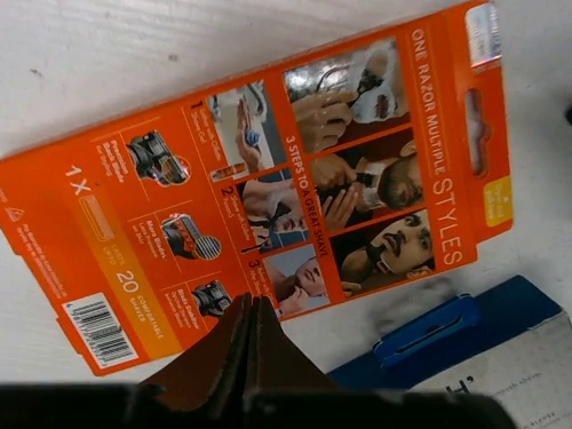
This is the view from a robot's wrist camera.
Q1. I'm about to grab the orange pack at 335,174. How wide is it? Answer in a sentence.
A1. I'd estimate 9.6 centimeters.

Q2. How long is the orange pack at 335,174? Answer in a sentence.
A2. I'd say 19.0 centimeters.

Q3. distance from camera to the orange pack at 335,174? Tell me briefly.
A3. About 16.5 centimeters.

